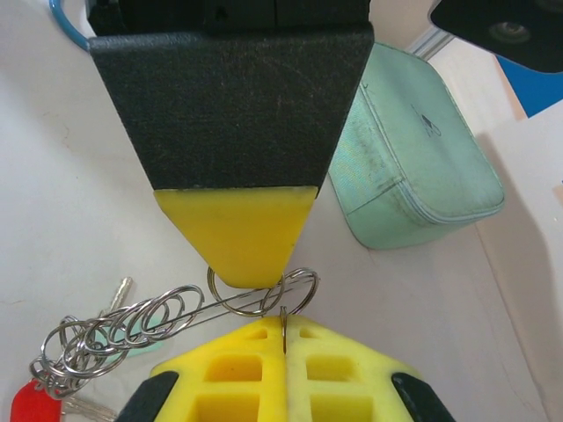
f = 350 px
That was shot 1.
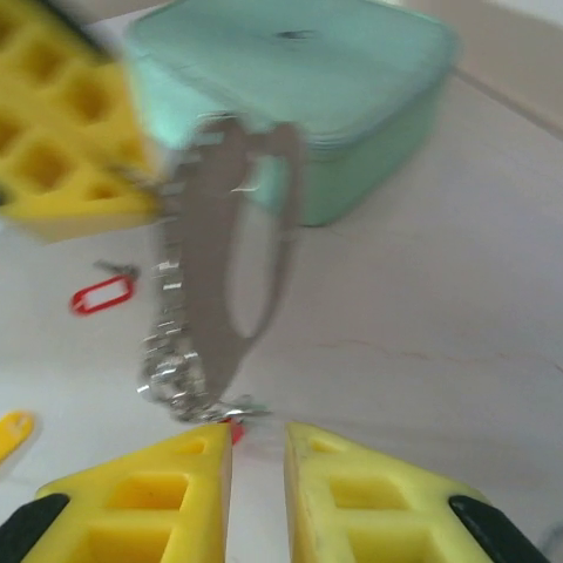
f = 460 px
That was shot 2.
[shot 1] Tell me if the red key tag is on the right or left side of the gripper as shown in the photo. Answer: Left.
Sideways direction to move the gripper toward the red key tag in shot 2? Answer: Left.
